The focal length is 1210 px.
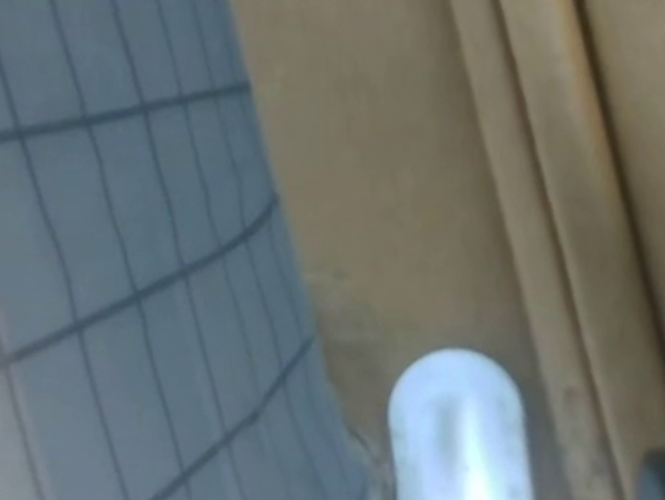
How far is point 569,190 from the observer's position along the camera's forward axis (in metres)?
0.128

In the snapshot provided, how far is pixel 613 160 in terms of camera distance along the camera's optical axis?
128mm

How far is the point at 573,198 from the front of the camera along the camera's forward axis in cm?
12.8

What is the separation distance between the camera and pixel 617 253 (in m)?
0.129

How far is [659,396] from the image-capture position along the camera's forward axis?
0.130 metres

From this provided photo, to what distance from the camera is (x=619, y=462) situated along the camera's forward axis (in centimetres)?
13.1

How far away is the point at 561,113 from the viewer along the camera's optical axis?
0.412ft

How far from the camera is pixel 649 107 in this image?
0.125 metres

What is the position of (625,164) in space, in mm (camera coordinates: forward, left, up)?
(128, -31, 9)

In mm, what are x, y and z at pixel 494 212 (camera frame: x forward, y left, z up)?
(131, -17, 4)
